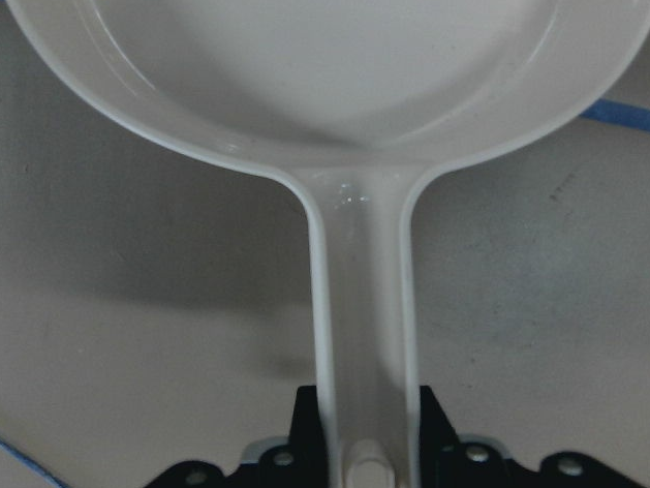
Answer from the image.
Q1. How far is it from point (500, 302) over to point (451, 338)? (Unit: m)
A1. Approximately 0.031 metres.

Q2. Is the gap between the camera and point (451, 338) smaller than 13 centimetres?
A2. No.

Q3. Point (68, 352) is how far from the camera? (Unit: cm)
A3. Approximately 22.8 centimetres.

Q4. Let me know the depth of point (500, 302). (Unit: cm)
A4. Approximately 24.5 centimetres.

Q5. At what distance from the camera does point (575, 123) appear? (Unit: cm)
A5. Approximately 22.5 centimetres.

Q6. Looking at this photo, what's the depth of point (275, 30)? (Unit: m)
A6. Approximately 0.179 metres.

